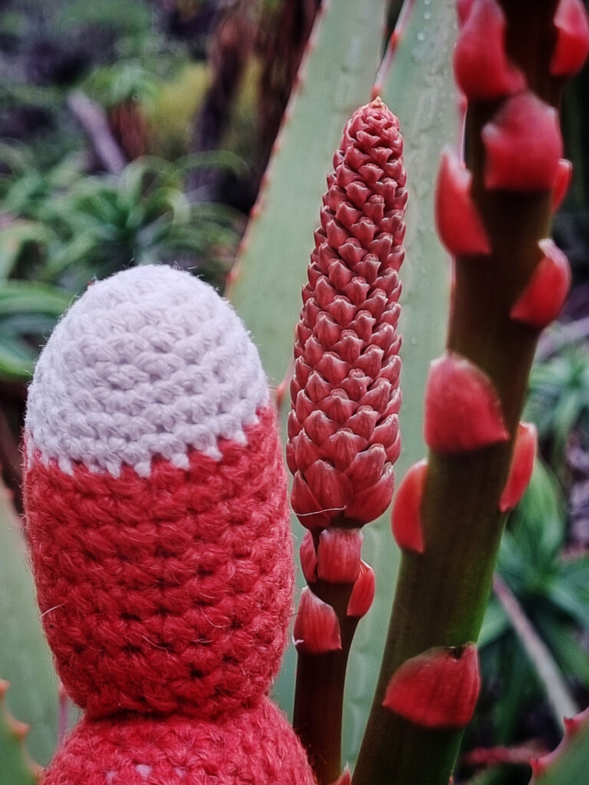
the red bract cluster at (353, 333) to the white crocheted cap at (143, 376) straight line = 51 mm
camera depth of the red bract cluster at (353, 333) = 255 mm
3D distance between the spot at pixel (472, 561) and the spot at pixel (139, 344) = 86 mm
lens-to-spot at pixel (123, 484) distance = 234 mm
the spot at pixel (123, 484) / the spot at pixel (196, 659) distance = 41 mm
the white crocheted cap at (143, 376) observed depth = 230 mm
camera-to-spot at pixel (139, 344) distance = 231 mm
